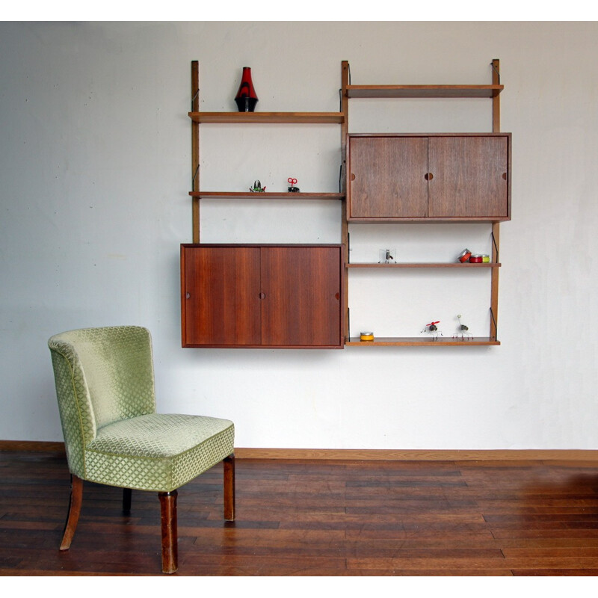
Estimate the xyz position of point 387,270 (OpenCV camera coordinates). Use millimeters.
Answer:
(539, -175, 3357)

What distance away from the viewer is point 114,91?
11.1 feet

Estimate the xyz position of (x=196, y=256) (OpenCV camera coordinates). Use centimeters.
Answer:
(-58, -24, 314)

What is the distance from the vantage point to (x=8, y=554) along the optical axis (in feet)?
7.23

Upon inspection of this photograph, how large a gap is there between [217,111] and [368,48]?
98 centimetres

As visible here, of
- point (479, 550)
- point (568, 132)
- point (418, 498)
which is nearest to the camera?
point (479, 550)

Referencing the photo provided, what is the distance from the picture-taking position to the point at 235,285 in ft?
10.2

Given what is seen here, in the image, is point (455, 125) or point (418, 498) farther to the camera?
point (455, 125)

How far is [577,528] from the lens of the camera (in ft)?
7.99

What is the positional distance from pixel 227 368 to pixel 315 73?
6.15 ft

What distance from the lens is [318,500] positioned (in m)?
2.77

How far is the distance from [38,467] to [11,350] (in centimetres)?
78

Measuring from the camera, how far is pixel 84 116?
340 cm

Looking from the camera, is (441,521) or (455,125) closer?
(441,521)

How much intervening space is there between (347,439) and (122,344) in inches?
60.1

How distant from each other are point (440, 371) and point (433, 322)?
0.31 metres

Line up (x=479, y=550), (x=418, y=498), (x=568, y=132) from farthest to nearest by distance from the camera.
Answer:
1. (x=568, y=132)
2. (x=418, y=498)
3. (x=479, y=550)

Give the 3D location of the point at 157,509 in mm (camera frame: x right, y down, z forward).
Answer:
(-681, 1012, 2652)

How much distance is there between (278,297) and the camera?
3111 millimetres

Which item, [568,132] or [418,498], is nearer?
[418,498]

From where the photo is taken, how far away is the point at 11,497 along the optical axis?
2797 mm

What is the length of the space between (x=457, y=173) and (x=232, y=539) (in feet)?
7.15

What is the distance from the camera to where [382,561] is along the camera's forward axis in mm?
2162
